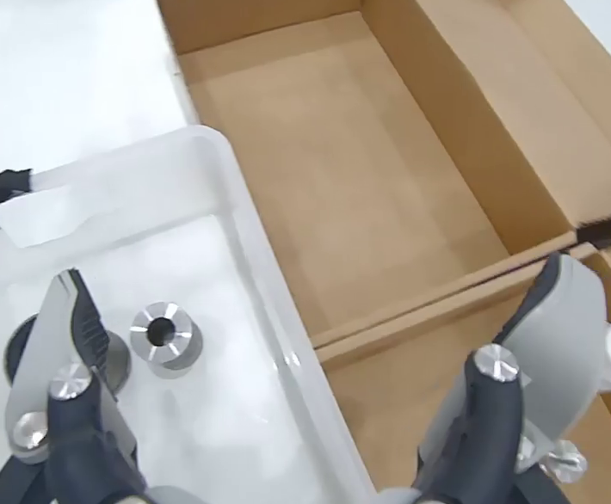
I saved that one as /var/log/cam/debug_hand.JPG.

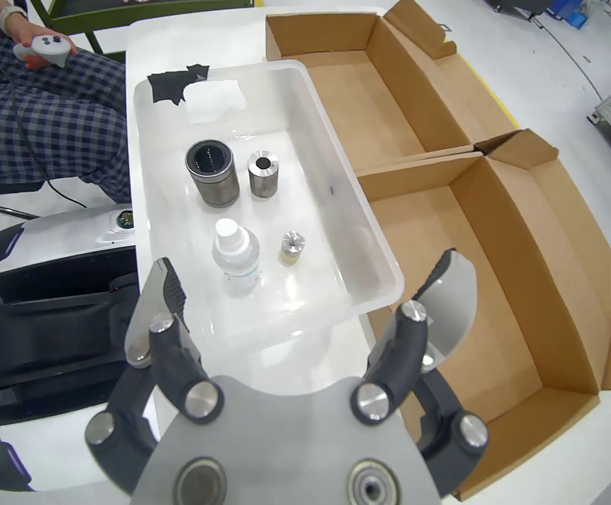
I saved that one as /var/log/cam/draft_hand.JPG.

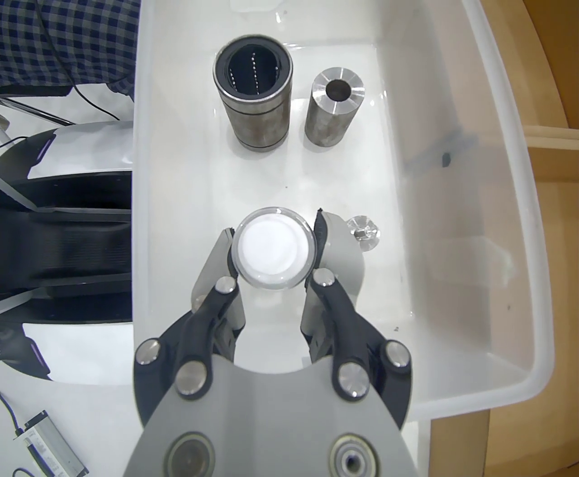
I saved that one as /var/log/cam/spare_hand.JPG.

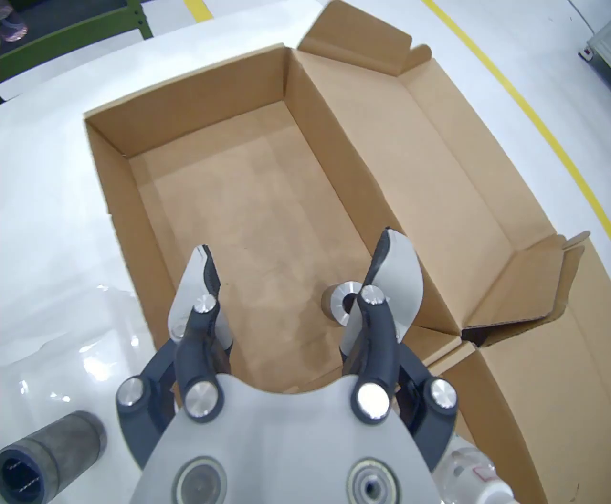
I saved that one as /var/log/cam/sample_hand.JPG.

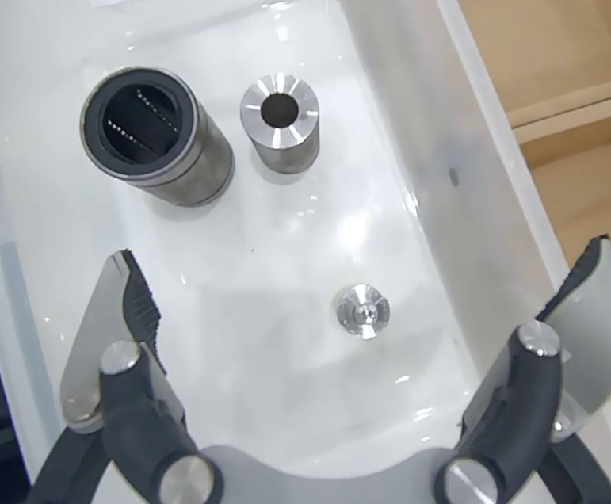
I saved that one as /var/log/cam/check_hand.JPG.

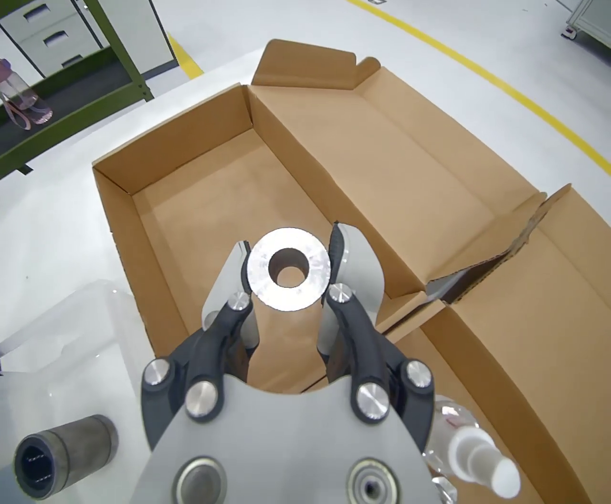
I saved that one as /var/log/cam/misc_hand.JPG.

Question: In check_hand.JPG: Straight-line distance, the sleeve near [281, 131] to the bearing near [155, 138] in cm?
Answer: 7.0 centimetres

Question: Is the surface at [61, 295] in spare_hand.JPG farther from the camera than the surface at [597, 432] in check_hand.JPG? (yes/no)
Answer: Yes

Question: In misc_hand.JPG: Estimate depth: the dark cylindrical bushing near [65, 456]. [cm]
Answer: 15.8 centimetres

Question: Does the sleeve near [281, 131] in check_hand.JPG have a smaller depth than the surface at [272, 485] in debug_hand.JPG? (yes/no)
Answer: Yes

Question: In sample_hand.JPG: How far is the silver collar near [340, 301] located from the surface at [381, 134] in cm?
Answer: 17.5 centimetres

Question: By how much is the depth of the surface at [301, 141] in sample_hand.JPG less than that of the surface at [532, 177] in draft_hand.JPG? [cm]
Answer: 10.2 centimetres

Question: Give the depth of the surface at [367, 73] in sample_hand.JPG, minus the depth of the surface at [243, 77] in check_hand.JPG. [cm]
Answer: 4.7 centimetres

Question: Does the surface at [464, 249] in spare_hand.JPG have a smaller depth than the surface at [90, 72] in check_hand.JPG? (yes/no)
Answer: Yes

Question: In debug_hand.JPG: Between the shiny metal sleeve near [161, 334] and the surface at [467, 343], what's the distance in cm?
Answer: 22.3 centimetres

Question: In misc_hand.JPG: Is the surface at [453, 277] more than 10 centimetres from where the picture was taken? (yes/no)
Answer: Yes

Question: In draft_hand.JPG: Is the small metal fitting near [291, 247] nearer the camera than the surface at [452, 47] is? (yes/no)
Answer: Yes

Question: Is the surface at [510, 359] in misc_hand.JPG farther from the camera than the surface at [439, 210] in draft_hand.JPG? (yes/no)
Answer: No

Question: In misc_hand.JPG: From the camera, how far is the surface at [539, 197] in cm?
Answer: 25.2 centimetres

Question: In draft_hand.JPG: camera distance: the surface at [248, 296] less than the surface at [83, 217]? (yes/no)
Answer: Yes

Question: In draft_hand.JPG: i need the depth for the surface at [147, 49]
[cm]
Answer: 39.9 centimetres

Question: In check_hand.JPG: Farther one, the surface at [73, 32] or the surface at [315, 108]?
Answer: The surface at [73, 32]

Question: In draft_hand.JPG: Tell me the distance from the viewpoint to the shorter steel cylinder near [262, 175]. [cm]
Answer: 27.4 centimetres

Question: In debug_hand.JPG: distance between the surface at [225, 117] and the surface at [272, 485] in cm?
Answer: 30.1 centimetres

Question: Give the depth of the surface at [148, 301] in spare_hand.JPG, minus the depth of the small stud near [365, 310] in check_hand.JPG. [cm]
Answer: -12.8 centimetres

